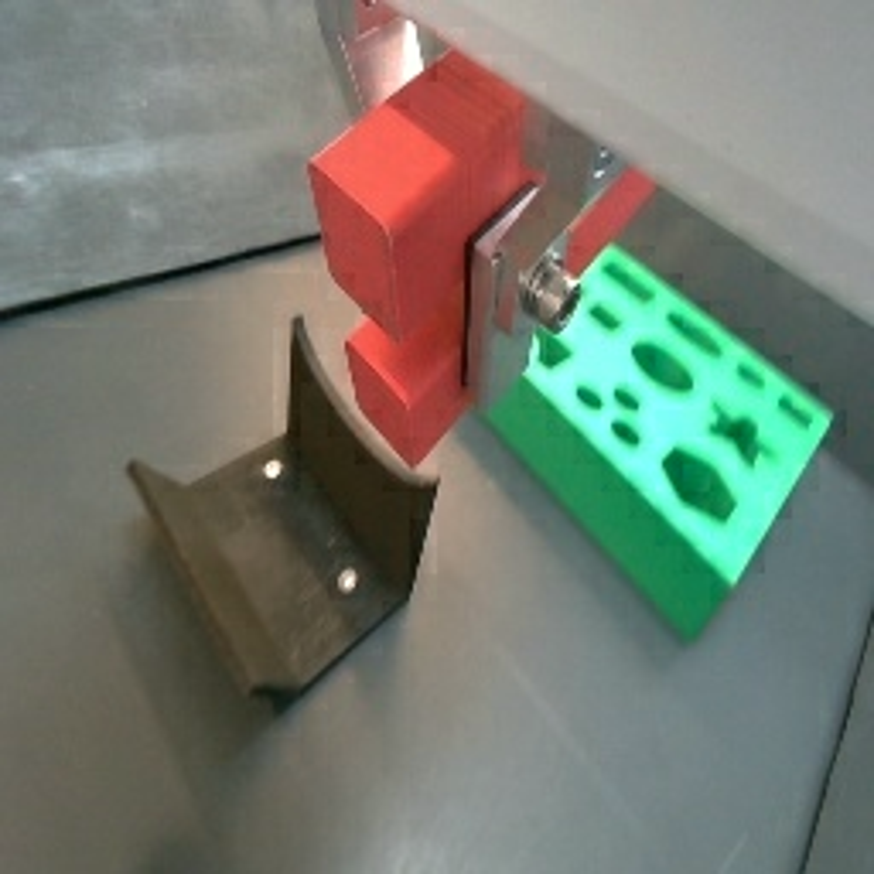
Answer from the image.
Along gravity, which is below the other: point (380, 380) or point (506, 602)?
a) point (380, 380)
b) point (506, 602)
b)
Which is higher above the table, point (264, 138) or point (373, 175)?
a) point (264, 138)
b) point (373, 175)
b)
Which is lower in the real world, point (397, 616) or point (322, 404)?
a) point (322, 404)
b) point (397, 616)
b)
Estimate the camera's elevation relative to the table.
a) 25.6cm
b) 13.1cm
a)
